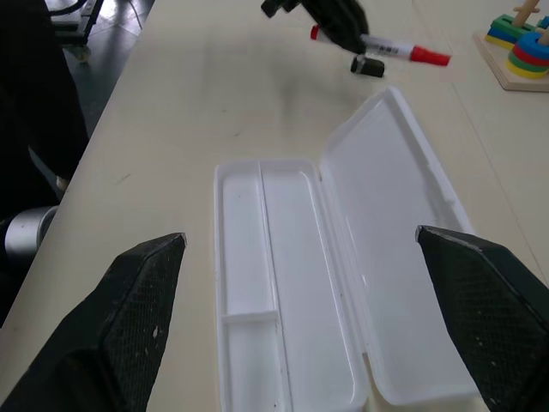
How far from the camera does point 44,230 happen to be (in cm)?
35.6

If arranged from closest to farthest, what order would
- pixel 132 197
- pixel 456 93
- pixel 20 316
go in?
pixel 20 316 < pixel 132 197 < pixel 456 93

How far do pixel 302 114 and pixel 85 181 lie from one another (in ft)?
0.703

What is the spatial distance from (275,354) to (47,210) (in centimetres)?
30.3

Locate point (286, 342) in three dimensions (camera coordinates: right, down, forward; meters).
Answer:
(0.010, 0.089, 0.221)

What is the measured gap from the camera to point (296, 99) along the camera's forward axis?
0.363 metres

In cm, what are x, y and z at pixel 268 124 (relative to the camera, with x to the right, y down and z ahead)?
(-0.3, -8.3, 33.8)

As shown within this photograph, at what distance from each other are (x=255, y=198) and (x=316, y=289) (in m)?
0.091

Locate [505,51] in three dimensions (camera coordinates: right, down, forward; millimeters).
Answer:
(311, -206, 444)

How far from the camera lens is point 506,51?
44.6cm

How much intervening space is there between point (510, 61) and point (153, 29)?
0.452m

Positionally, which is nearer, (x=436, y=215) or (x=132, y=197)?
(x=436, y=215)

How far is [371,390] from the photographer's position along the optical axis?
8.30 inches

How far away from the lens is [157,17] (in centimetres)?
44.1

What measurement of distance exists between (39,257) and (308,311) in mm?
199

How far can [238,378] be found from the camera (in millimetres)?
207

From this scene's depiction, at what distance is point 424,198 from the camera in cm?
19.5

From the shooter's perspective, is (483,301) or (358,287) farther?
(358,287)

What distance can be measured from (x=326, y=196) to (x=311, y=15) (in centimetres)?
16.4

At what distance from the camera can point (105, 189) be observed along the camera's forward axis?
0.280 meters

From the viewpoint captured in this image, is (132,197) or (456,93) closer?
(132,197)

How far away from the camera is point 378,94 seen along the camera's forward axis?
240mm

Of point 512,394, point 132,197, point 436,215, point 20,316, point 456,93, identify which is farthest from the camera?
point 456,93
